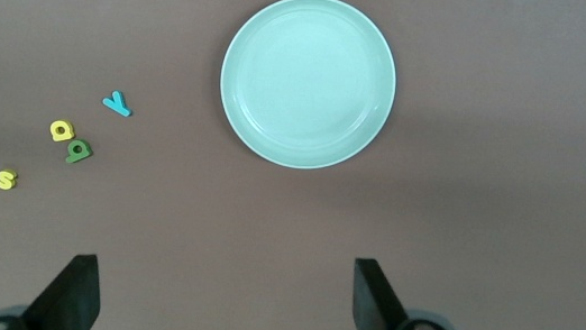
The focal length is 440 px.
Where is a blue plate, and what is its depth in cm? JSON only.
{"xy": [309, 69], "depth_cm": 50.9}
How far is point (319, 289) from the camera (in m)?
0.576
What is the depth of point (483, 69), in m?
0.511
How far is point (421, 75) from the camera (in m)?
0.514
